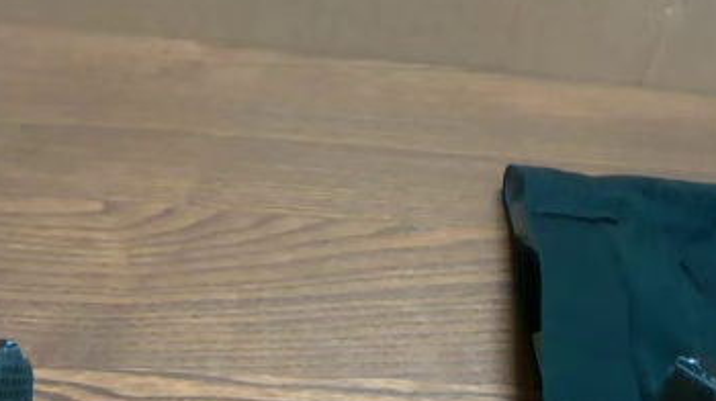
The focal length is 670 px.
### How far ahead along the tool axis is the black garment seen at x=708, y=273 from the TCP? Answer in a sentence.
In the gripper's forward direction, the gap from the tips to the black garment measures 21.6 cm.

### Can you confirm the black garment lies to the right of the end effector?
yes

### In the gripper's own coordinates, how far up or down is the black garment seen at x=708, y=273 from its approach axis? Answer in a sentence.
The up/down offset of the black garment seen at x=708, y=273 from the tool axis, in the end effector's frame, is 14.4 cm down.

